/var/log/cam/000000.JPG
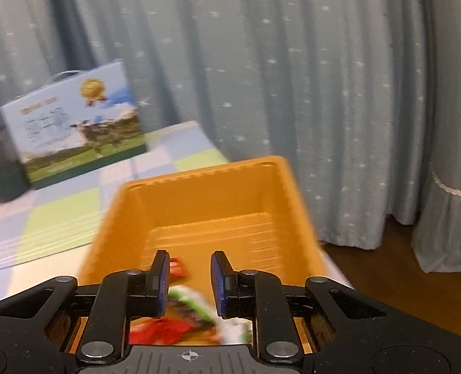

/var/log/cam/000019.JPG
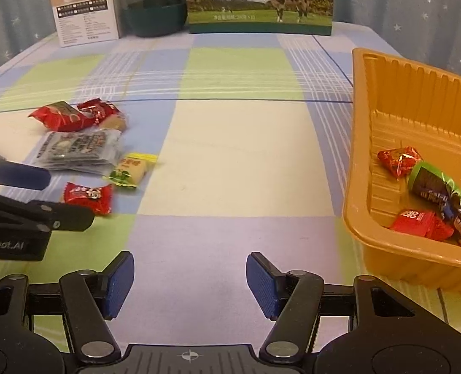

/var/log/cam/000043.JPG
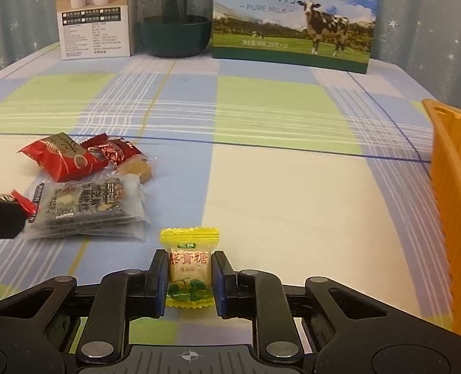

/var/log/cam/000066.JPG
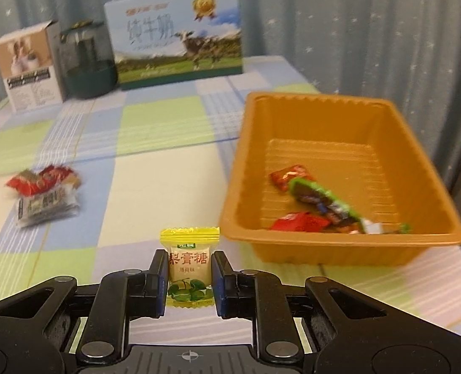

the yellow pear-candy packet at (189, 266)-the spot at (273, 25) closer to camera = the yellow pear-candy packet at (189, 266)
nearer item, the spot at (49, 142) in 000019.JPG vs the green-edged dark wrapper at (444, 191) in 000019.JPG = the green-edged dark wrapper at (444, 191) in 000019.JPG
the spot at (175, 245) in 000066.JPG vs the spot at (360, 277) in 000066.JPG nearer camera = the spot at (175, 245) in 000066.JPG
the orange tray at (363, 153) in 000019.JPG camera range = 17.5 centimetres
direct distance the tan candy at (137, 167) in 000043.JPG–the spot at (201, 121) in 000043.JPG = 10.2 centimetres
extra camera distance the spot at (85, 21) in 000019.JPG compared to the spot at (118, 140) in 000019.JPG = 21.9 centimetres
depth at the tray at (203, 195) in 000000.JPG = 39.9 centimetres
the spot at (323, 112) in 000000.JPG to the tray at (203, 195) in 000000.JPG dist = 79.5 centimetres
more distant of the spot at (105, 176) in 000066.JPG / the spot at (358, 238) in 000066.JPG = the spot at (105, 176) in 000066.JPG
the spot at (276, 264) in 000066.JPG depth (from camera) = 28.7 centimetres
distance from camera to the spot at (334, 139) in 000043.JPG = 30.7 centimetres
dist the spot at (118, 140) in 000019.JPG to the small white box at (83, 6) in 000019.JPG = 40.1 centimetres
